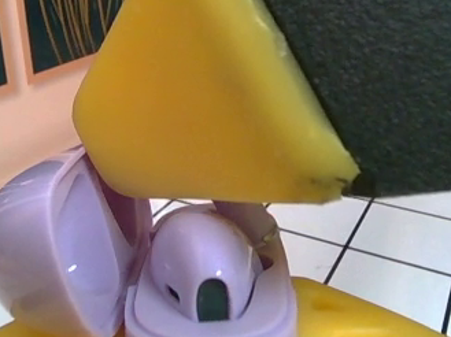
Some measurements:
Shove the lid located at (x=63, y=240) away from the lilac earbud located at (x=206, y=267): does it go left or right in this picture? left
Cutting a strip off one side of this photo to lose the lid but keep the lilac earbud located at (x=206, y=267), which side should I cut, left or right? left
